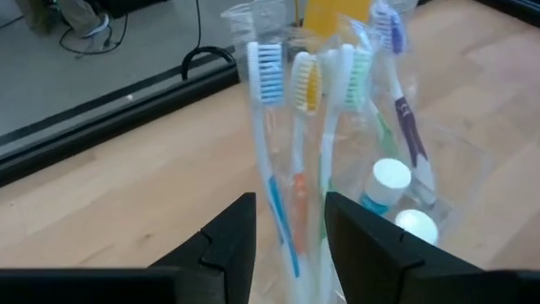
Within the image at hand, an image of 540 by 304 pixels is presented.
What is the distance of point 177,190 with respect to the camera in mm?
284

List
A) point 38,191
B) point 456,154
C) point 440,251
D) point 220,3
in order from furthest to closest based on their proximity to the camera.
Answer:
1. point 220,3
2. point 456,154
3. point 38,191
4. point 440,251

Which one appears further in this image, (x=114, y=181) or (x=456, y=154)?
(x=456, y=154)

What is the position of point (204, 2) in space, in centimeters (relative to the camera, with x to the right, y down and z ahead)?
(-47.9, -108.8, 220.9)

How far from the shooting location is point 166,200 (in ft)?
0.911

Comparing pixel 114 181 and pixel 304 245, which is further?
pixel 114 181

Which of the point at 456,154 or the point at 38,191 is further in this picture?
the point at 456,154

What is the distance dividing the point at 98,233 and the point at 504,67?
51.4 cm

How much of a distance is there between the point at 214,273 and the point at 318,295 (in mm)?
151

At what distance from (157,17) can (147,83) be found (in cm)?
70.0

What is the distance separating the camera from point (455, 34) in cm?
45.8

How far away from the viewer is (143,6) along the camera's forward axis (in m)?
2.163

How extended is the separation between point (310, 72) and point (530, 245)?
0.837 ft

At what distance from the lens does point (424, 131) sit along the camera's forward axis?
0.338m

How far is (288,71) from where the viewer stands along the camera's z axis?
0.491ft

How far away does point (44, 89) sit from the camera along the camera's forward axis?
5.331ft

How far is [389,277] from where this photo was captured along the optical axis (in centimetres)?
6.4

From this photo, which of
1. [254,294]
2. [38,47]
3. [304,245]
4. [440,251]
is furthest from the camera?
[38,47]

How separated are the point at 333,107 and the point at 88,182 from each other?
0.822ft

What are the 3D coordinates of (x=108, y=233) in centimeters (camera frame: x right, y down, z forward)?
(-13.8, 6.9, 25.7)

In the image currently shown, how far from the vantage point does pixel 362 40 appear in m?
0.142

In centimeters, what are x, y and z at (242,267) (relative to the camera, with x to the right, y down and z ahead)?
(-0.7, 2.9, 7.7)

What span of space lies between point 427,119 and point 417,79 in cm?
7.0
